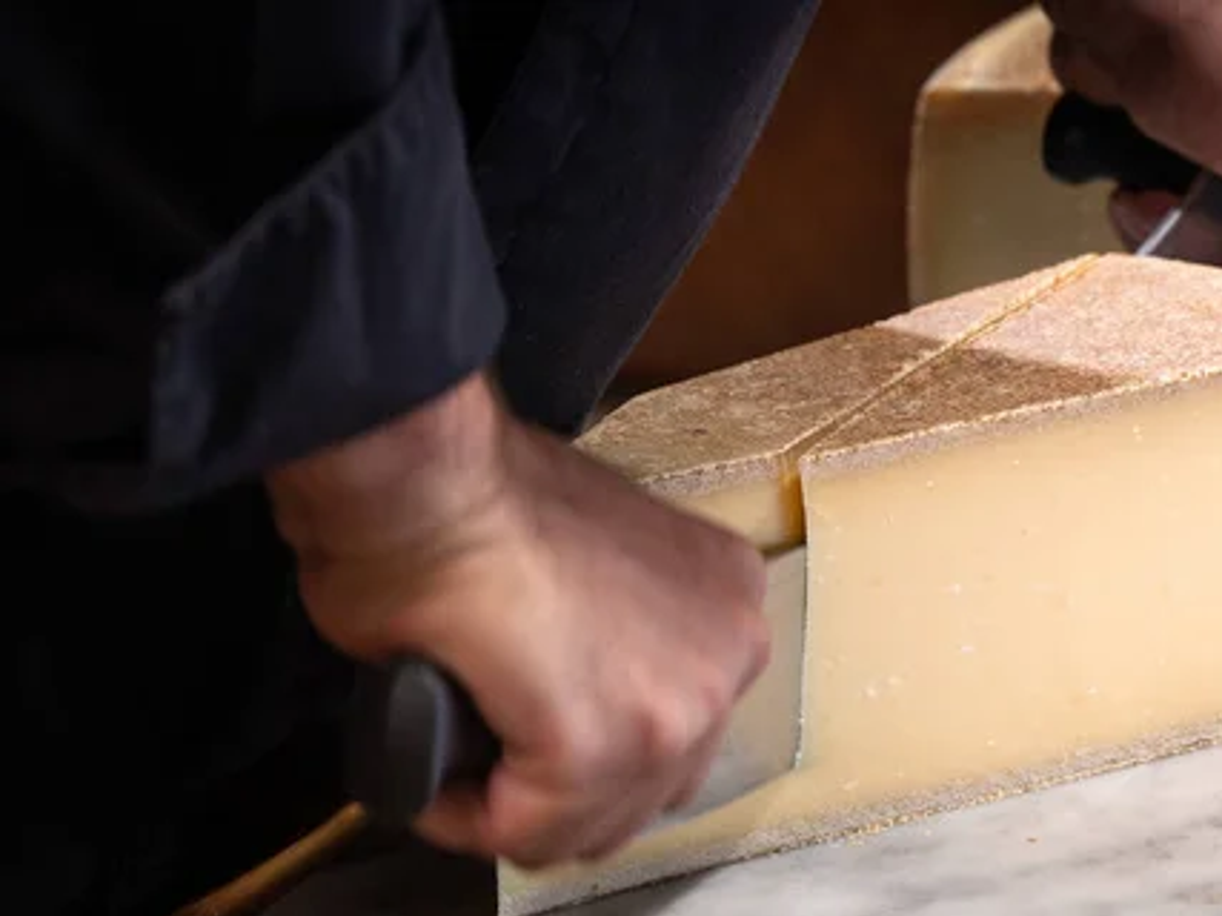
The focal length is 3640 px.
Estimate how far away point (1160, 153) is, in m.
1.141
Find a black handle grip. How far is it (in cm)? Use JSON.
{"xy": [1157, 167], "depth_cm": 114.6}
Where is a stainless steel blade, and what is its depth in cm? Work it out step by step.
Position in the image: (762, 705)
Opposite edges: (725, 805), (802, 548)
Size in pixels = √((802 - 725)² + (805 - 548)²) = 268 px
Real size ≈ 6.4 cm
Depth = focal length · real size / size in pixels = 3640 · 6.4 / 268 = 86.9 cm
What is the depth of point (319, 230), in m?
0.662
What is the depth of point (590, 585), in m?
0.705
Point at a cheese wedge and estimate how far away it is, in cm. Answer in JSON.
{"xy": [1103, 556], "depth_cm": 91.3}
